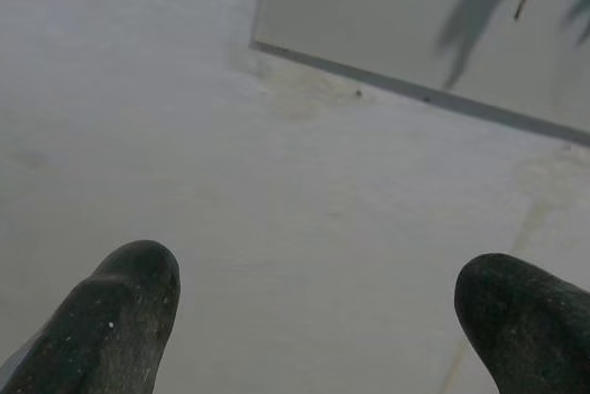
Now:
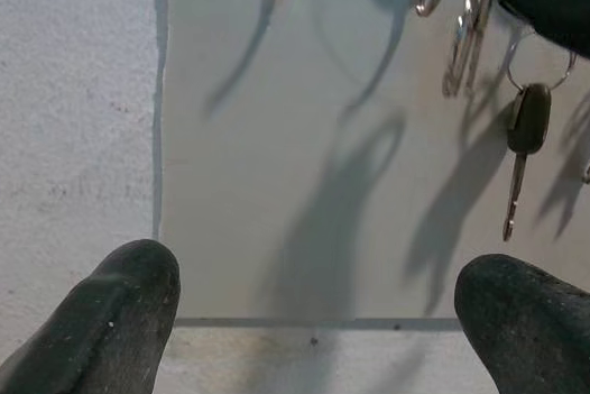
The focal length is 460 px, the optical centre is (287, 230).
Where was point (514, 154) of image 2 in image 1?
out of view
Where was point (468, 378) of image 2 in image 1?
[364, 157]
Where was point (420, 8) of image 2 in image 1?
out of view
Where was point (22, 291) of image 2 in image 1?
[18, 13]
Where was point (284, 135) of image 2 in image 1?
out of view
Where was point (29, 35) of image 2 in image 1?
out of view
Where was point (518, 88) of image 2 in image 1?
out of view
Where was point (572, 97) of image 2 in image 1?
out of view
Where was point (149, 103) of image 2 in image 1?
out of view
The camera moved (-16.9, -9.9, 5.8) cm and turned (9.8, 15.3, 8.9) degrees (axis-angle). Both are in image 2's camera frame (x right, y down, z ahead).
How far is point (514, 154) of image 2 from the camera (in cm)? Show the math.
Same point in image 1: out of view, so can't triangulate
Depth ~ 24.8 cm
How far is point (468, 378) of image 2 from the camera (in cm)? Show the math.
Same point in image 1: (364, 157)
Lens distortion: small
With the camera's turn undone = (364, 157) rotated by (-9.8, -15.3, -8.9) degrees = (234, 235)
Shift in x = 234 - 468 = -234 px
Pixels from centre = 234 - 287 = -53 px
Depth = (focal length * move right - pixels from centre * move ahead) / shift = (460 * (-16.9) - (-53) * 5.8) / (-234) = (-7774 - (-307.4)) / (-234) = -7466.6 / (-234) = 31.9 cm
